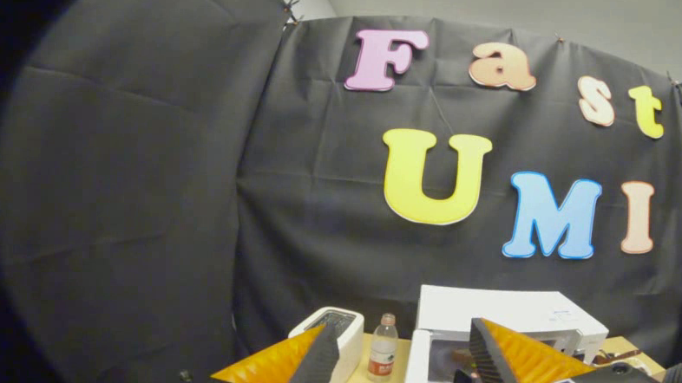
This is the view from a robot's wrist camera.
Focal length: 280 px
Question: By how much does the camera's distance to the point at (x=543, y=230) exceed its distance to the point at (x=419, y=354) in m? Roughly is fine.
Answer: 0.37 metres

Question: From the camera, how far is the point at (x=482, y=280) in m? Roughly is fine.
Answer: 0.76 metres

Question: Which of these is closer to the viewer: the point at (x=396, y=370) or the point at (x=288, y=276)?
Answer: The point at (x=396, y=370)

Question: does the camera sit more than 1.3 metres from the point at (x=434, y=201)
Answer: No

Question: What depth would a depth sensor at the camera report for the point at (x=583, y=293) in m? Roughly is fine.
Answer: 0.64 metres

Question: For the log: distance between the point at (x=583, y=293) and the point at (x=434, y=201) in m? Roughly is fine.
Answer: 0.70 metres

